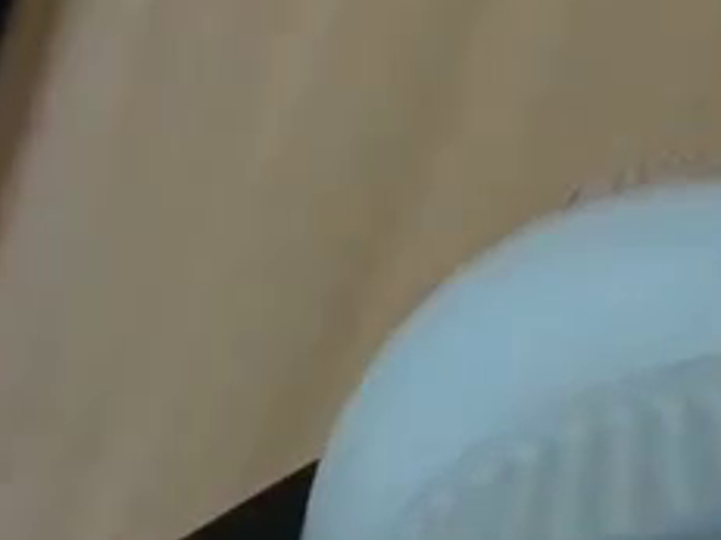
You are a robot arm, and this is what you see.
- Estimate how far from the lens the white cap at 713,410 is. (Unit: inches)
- Approximately 2.1 in.
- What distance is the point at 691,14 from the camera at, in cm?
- About 19.6 cm from the camera.
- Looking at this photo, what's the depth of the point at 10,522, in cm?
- Its depth is about 29.1 cm.
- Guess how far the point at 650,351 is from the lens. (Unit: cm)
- It's about 6.5 cm away.
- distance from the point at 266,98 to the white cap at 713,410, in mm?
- I'd say 198 mm.
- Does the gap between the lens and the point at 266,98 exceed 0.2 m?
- yes
